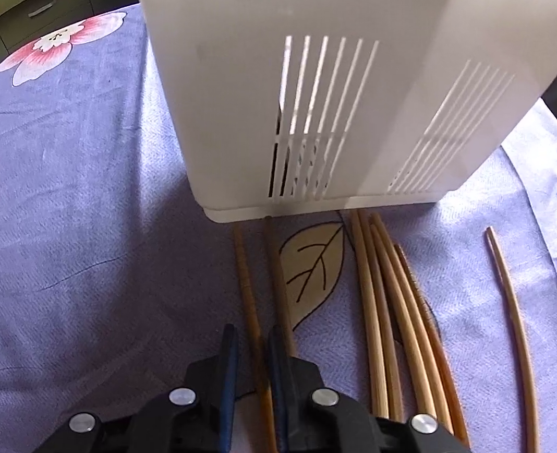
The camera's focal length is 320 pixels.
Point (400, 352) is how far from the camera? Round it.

5 inches

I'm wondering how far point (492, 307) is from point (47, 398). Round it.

9 inches

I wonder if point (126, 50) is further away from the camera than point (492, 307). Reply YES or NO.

YES

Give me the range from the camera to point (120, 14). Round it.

10 inches

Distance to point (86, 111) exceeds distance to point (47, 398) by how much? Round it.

3 inches

